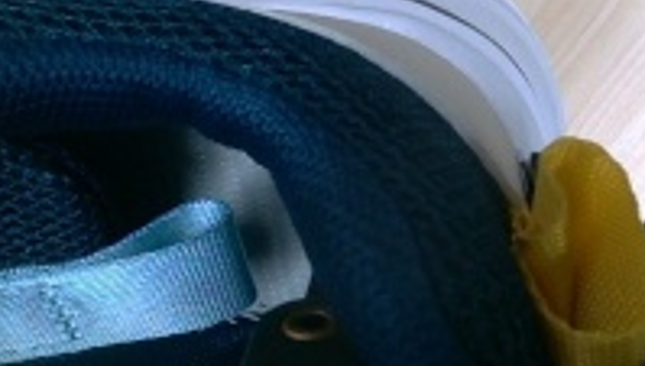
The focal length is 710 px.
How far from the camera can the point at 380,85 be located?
0.247ft

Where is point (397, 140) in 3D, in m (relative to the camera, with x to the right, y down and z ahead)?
(0.008, -0.004, 0.072)

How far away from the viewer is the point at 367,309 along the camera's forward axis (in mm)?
69

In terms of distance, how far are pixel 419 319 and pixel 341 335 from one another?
1.2 cm

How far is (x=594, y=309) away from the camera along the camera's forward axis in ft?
0.246

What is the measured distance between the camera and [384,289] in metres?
0.068

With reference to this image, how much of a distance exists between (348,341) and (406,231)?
0.014 meters

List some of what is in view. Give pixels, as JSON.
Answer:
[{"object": "navy mesh collar", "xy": [371, 153]}]

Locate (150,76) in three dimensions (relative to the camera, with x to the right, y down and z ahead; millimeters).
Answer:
(-17, -11, 73)

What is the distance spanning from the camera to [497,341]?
6.7 centimetres

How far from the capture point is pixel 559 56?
0.312 m

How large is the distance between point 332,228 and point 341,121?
1.1 cm

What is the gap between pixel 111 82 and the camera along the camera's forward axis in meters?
0.074

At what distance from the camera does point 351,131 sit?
71mm
